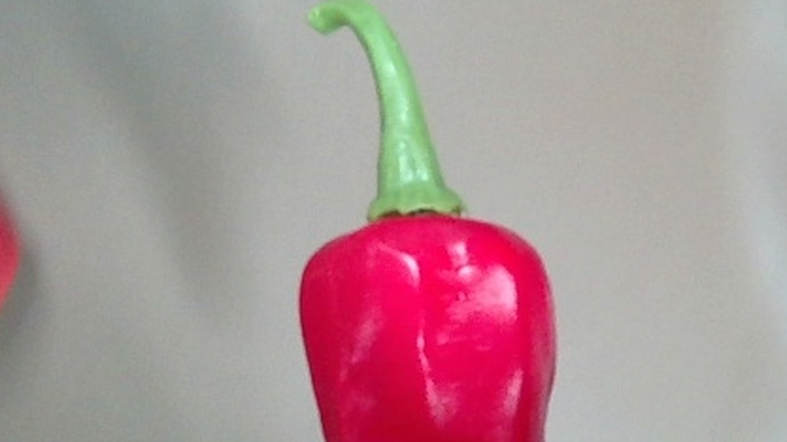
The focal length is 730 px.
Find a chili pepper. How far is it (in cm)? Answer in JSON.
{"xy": [425, 306], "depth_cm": 10.7}
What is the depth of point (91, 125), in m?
0.339
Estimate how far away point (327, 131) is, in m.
0.371
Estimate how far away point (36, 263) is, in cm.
33.7
